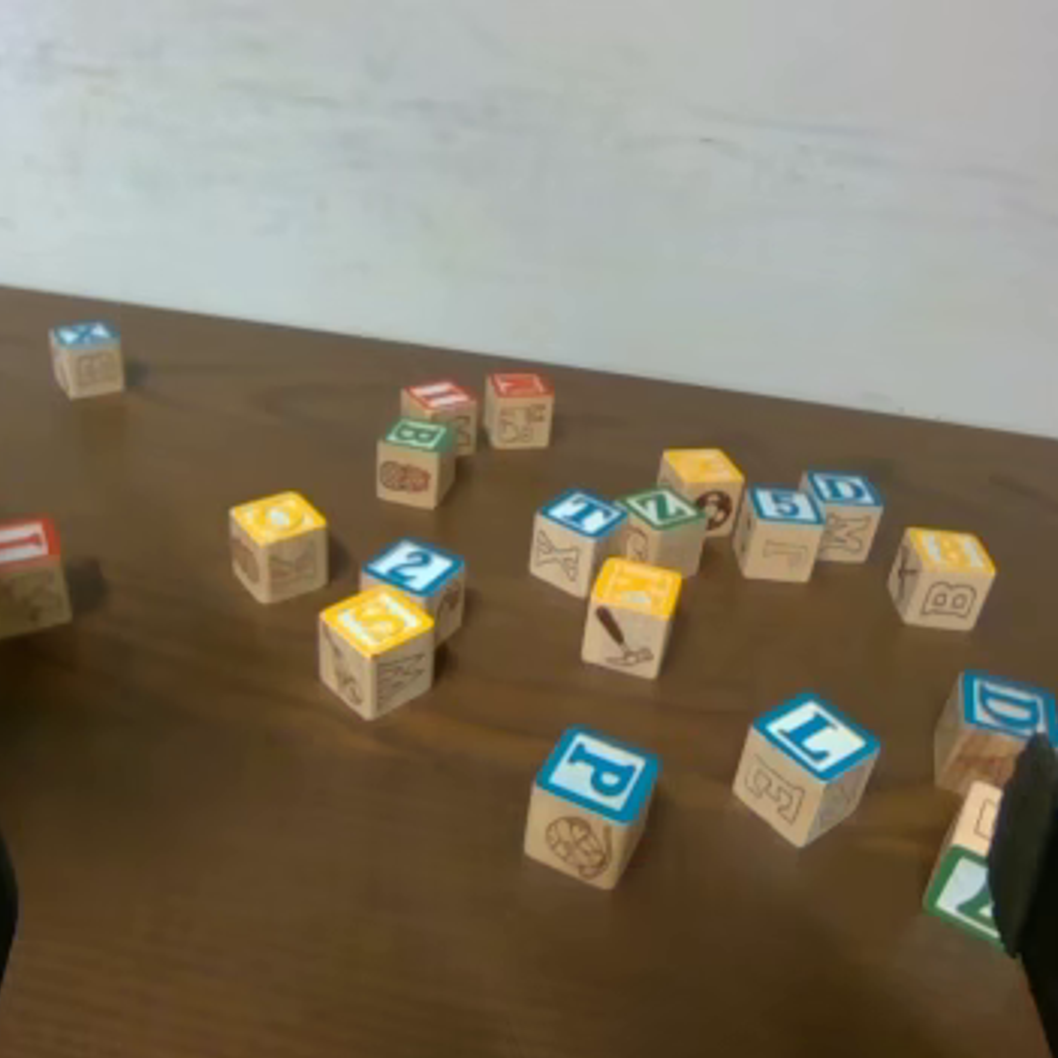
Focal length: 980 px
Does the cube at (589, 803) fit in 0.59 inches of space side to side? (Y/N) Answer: N.
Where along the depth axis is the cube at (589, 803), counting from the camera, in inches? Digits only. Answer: 11.0
